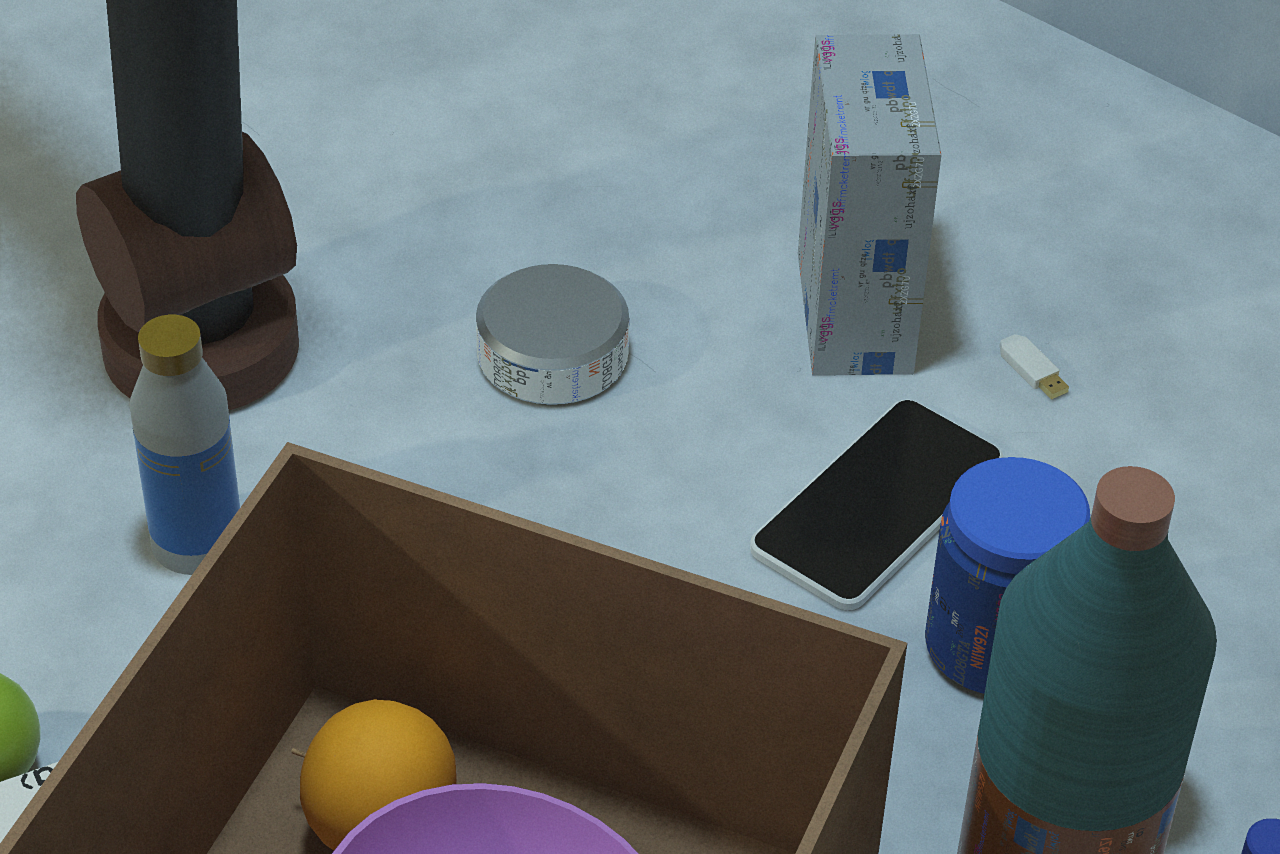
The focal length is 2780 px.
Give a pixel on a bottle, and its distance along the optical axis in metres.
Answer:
[1092, 687], 1.089 metres

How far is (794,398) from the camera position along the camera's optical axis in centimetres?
154.2

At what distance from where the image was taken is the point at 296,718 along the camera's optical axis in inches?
54.02

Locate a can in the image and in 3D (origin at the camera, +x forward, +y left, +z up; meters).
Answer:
(552,334), at (1.523, 0.048, 0.051)

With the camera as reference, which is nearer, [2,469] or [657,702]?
[657,702]

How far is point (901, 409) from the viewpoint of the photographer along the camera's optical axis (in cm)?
152.6

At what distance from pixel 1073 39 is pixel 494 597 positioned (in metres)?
0.686

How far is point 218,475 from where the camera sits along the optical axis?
1.400 meters

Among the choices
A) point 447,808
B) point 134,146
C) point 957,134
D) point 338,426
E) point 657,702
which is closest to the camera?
point 447,808

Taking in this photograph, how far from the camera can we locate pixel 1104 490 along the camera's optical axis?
3.501 feet

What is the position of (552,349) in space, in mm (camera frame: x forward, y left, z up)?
(1515, 48, 42)

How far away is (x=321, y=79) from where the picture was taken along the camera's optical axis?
173.2 cm

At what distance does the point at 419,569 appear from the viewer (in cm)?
128.9

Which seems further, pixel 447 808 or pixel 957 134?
pixel 957 134

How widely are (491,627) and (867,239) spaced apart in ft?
1.081

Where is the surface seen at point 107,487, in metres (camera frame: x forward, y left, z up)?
(1.483, 0.284, -0.032)

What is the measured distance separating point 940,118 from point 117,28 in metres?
0.572

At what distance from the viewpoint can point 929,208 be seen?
4.819 feet

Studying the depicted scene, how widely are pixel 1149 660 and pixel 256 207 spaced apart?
0.592 m
